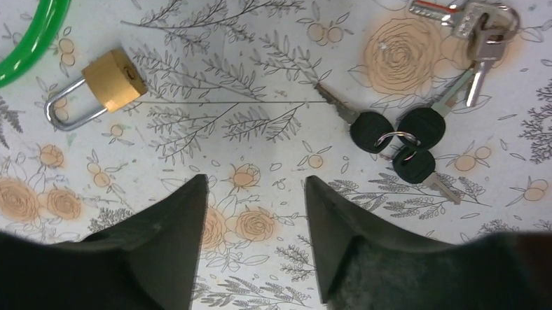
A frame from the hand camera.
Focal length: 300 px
### Ignoring the half of the frame that the small brass padlock at (105, 86) is missing from, which half remains to look at, right or left?
left

### Counting the black-headed keys at (421, 127) and the small brass padlock at (105, 86), how many lie further left in the image than the small brass padlock at (105, 86): one or none?
none

